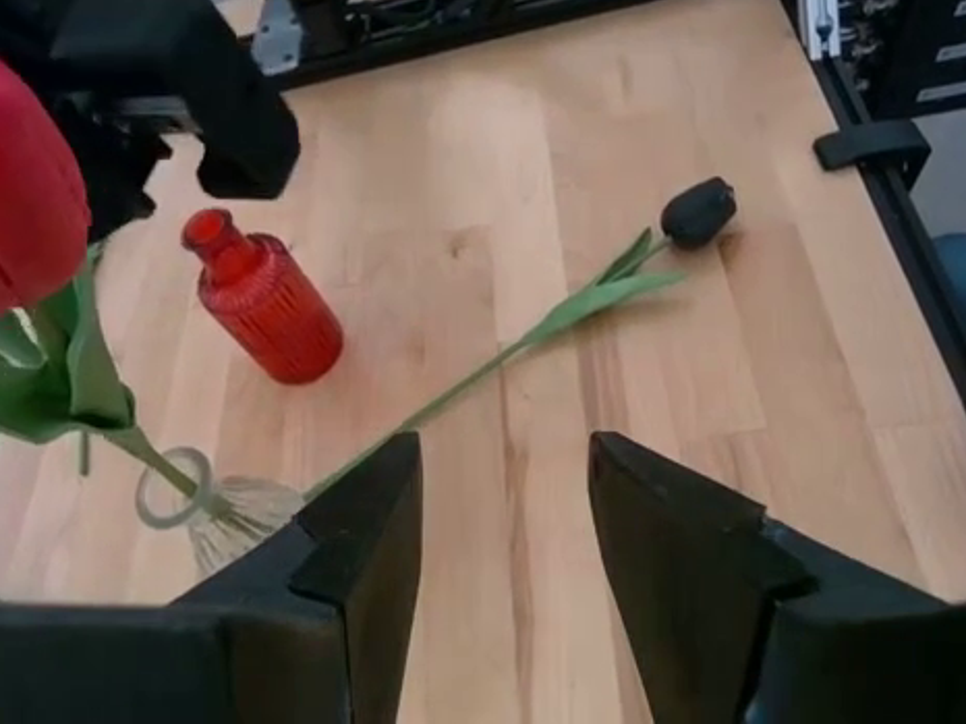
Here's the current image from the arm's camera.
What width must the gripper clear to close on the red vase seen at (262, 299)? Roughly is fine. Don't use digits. two inches
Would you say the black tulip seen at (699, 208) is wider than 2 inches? no
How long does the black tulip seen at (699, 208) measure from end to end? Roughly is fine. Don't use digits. two inches
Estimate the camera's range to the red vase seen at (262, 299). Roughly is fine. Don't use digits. fifteen inches
